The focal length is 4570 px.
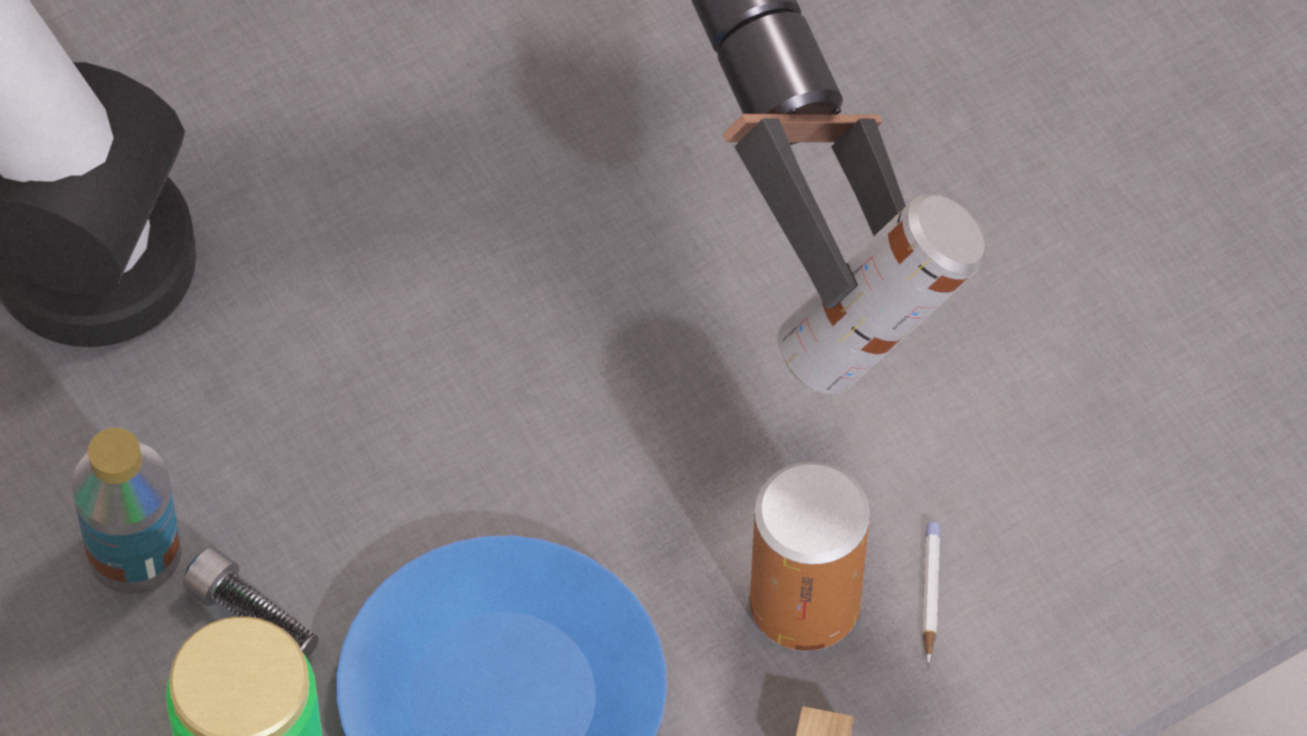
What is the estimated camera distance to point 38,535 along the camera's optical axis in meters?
2.741

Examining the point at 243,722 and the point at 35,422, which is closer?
the point at 243,722

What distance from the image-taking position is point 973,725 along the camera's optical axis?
2683mm

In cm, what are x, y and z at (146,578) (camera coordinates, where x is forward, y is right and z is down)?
(270.8, -30.1, 12.5)

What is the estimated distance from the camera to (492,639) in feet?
8.872

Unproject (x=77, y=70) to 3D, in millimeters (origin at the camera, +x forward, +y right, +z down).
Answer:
(2690, -339, -175)

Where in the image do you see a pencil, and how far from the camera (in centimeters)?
[931, 586], 272.0 centimeters

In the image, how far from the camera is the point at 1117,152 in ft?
9.449

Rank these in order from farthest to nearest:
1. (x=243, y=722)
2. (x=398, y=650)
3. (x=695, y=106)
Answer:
1. (x=695, y=106)
2. (x=398, y=650)
3. (x=243, y=722)

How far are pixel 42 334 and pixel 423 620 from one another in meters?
0.308

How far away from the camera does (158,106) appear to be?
8.989 feet

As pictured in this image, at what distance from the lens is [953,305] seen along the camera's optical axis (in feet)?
9.265

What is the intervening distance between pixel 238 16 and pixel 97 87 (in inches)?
8.60

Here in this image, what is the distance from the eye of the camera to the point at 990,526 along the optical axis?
274.8 centimetres

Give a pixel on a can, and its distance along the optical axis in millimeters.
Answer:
(808, 556), 2601 millimeters

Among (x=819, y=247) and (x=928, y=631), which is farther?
(x=928, y=631)

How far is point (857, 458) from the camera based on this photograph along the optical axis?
9.090 feet

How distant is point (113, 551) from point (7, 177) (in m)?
0.232

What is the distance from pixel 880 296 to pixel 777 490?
0.156 metres
